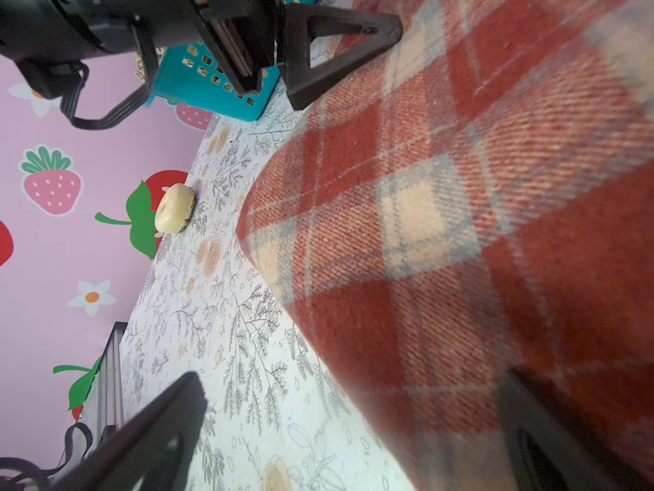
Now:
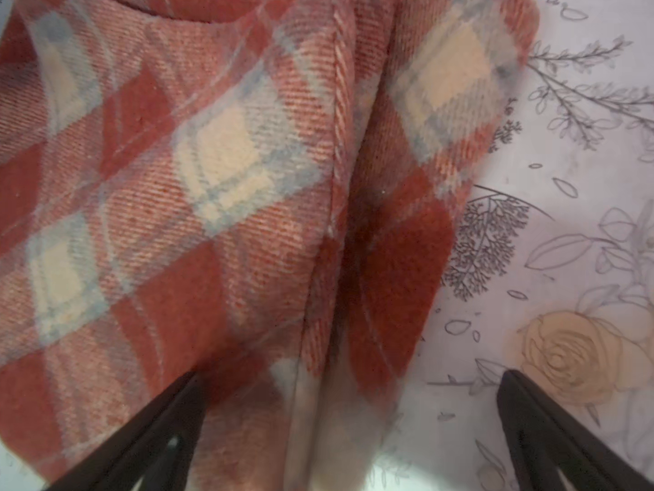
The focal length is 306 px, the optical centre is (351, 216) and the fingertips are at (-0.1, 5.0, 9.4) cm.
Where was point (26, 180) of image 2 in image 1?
[362, 131]
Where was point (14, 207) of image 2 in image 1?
[352, 154]
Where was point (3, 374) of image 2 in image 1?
[344, 293]
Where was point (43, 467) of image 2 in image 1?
[379, 396]
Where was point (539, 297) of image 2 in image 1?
out of view
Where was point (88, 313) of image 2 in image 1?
[454, 254]
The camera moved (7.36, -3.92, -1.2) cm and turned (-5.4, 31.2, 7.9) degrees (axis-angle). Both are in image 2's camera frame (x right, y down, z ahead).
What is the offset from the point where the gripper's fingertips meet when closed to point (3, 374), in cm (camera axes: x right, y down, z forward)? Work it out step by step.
Match in image 1: (344, 293)
Lens distortion: small
With the camera's turn undone = (344, 293) rotated by (5.4, -31.2, -7.9) degrees = (170, 286)
Parallax in x = 170 - 3 = 167 px
Pixels from centre = 170 - 351 = -181 px
Depth = (focal length × move right - pixels from centre × move ahead) / parallax = (306 × 7.36 - (-181) × (-1.2)) / 167 = (2252.16 - 217.2) / 167 = 2034.96 / 167 = 12.2 cm
Right of the camera ≈ -13.9 cm
Down from the camera ≈ 6.0 cm
From the fingertips = (right, down, depth) - fingertips = (-13.9, 6.0, 12.2) - (-0.1, 5.0, 9.4) = (-13.8, 1.0, 2.8) cm
Between the fingers? no
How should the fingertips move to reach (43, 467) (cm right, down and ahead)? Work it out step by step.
Match in image 1: (379, 396)
Lens distortion: small
With the camera's turn undone = (379, 396) rotated by (5.4, -31.2, -7.9) degrees = (231, 378)
Parallax in x = 231 - 43 = 188 px
Pixels from centre = 231 - 351 = -120 px
Depth = (focal length × move right - pixels from centre × move ahead) / parallax = (306 × 7.36 - (-120) × (-1.2)) / 188 = (2252.16 - 144) / 188 = 2108.16 / 188 = 11.2 cm
Right of the camera ≈ -11.3 cm
Down from the camera ≈ 8.6 cm
From the fingertips = (right, down, depth) - fingertips = (-11.3, 8.6, 11.2) - (-0.1, 5.0, 9.4) = (-11.2, 3.6, 1.8) cm
Between the fingers? no
